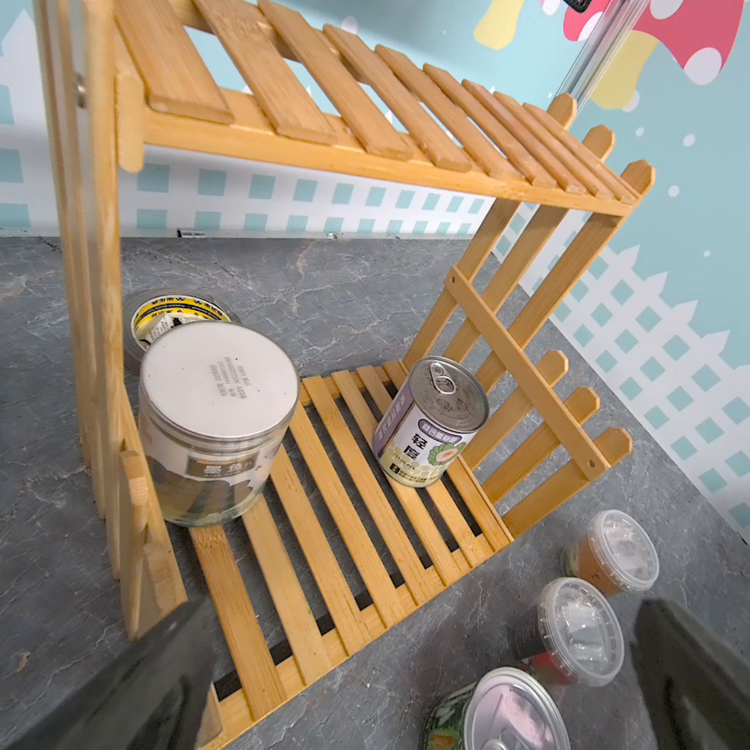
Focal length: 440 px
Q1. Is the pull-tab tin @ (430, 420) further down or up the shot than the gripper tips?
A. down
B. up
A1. B

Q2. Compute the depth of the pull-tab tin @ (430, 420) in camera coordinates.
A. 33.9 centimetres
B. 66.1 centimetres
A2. A

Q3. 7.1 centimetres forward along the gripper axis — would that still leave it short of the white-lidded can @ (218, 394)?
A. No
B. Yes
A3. B

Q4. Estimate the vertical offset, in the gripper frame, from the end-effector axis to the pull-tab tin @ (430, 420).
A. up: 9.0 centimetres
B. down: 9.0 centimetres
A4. B

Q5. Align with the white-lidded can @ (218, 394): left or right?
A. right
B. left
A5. B

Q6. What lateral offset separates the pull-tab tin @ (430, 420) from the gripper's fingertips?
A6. right: 0.9 centimetres

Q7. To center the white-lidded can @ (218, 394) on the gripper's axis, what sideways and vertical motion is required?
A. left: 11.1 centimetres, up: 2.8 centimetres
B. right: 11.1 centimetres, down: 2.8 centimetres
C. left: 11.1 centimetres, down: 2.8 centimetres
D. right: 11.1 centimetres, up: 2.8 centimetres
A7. C

